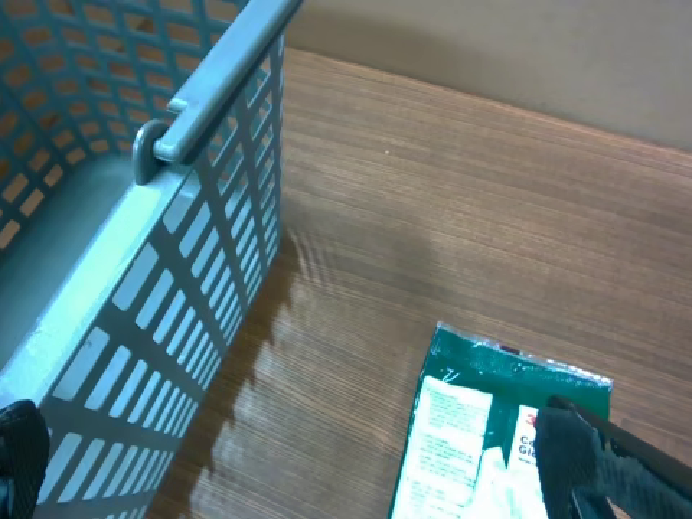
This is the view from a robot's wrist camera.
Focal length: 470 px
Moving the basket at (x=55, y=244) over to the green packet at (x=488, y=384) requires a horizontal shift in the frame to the right.
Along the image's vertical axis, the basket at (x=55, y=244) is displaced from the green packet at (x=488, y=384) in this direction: up.
